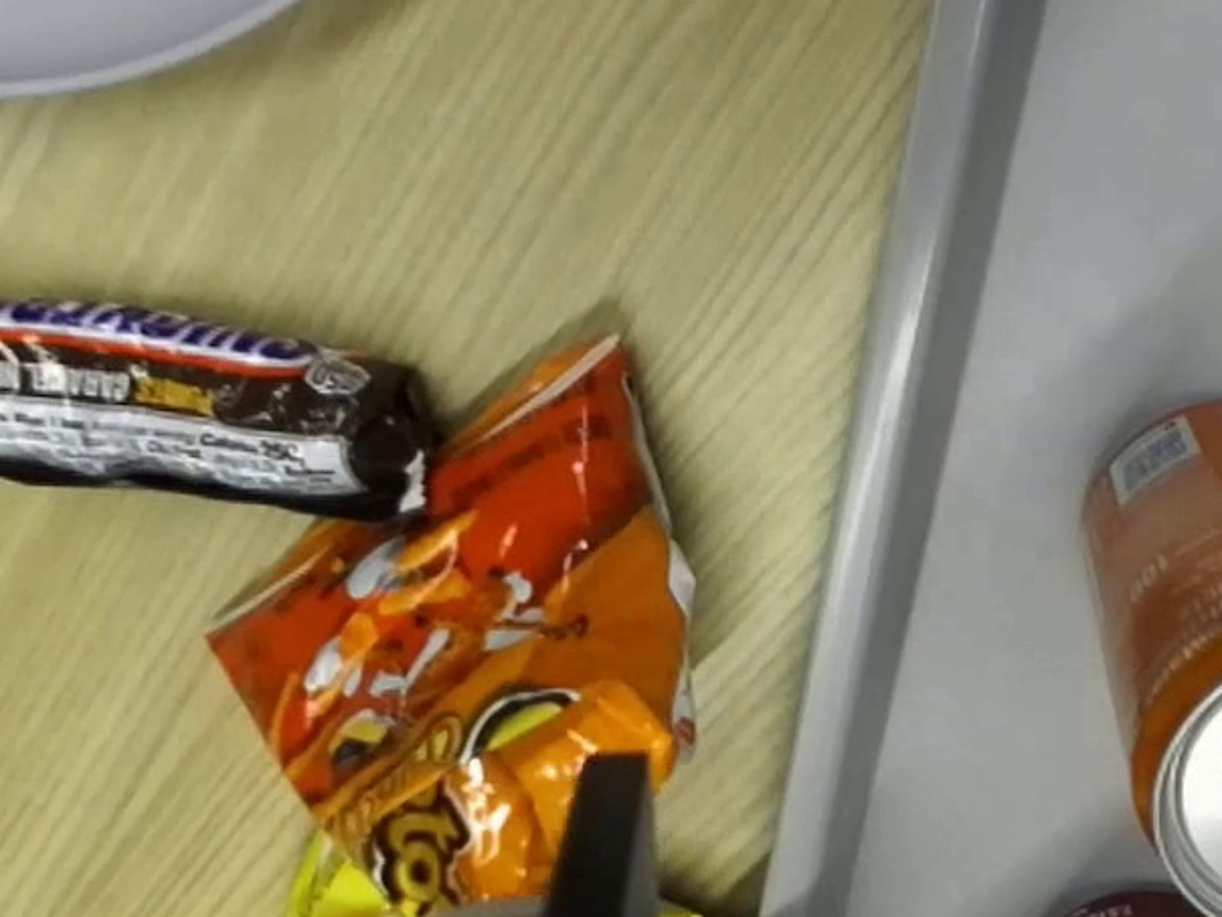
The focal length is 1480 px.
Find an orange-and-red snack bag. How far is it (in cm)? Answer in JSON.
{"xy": [450, 648], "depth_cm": 28.6}
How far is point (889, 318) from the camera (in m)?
0.278
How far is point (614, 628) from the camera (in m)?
0.286
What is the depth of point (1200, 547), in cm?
23.9
